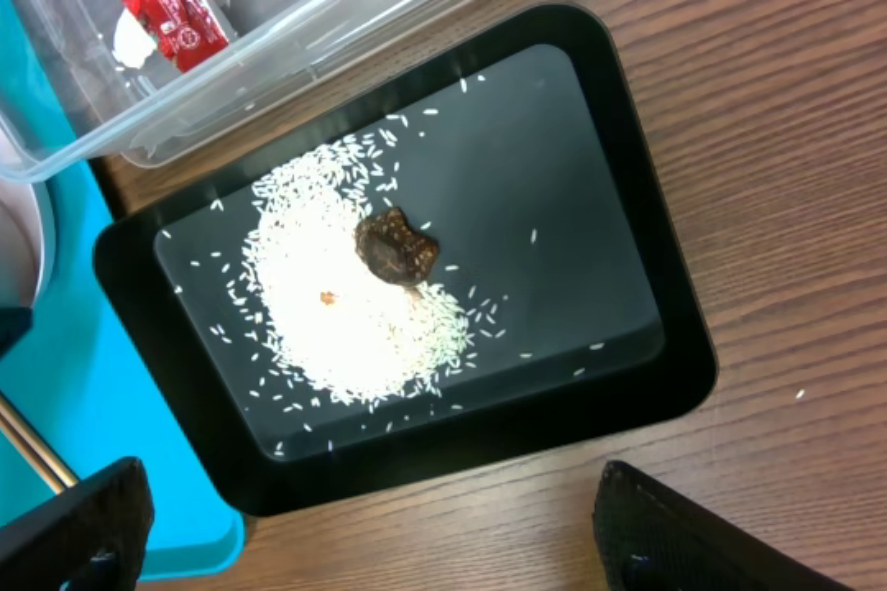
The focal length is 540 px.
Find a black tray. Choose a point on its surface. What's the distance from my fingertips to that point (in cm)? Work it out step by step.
Where the fingertips would meet: pixel (368, 489), depth ≈ 9.5 cm
Black tray: pixel (526, 161), depth ≈ 25.6 cm
Ahead = object depth - fingertip depth = 25.6 - 9.5 = 16.1 cm
Right of the fingertips ≈ 7.5 cm
Down from the fingertips ≈ -9.8 cm
Distance = sqrt(ahead^2 + right^2 + down^2) = sqrt(16.1^2 + 7.5^2 + (-9.8)^2) = 20.3 cm
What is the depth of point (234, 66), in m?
0.18
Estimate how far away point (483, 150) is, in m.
0.26
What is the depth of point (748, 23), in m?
0.22
